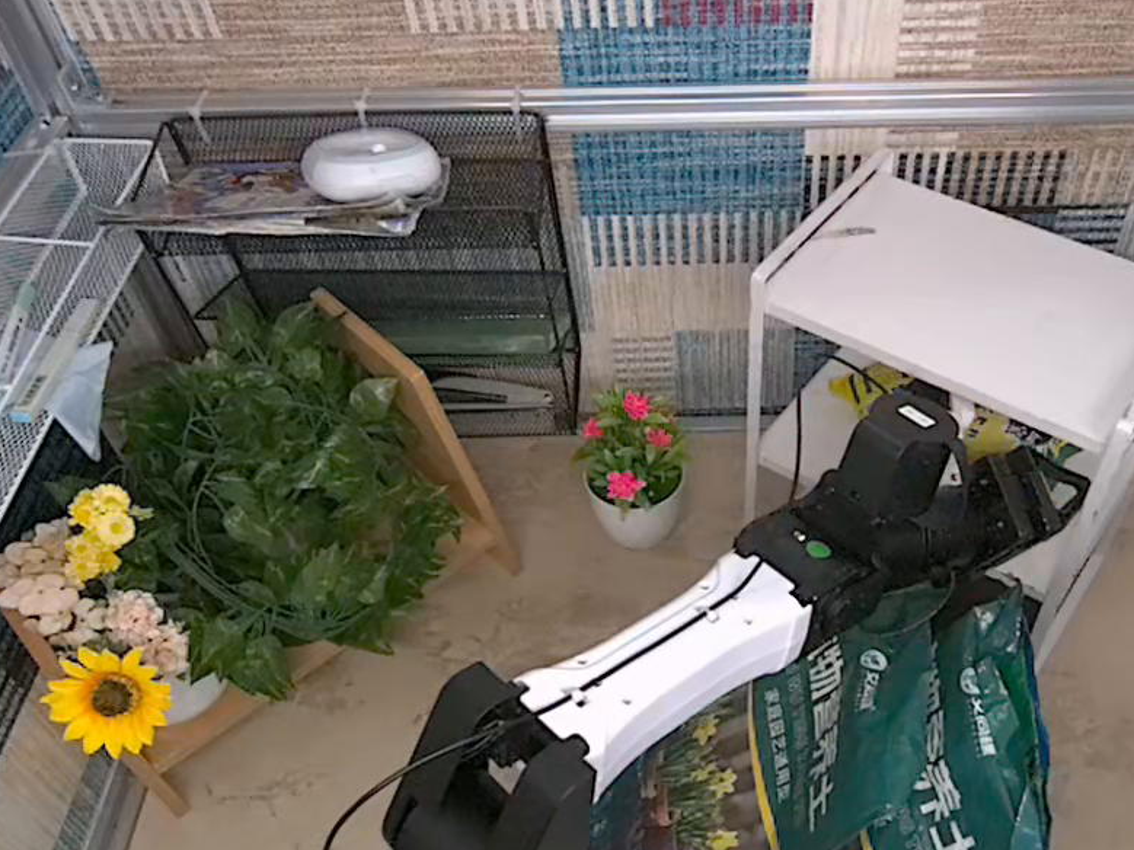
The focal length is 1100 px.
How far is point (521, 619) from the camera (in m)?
1.07
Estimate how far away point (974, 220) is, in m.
0.89
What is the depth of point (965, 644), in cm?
73.2
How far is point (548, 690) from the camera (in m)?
0.56
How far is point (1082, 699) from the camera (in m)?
1.01
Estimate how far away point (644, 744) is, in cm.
58.4
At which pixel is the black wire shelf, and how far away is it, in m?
(421, 226), 0.850 m
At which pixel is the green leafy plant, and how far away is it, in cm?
(275, 492), 86.2 cm
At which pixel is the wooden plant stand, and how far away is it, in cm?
(478, 521), 102.5 cm
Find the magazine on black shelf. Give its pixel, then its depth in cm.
(262, 200), 90.6 cm
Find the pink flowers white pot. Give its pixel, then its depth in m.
(633, 463), 1.005 m
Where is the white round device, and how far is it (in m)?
(350, 162), 0.902 m
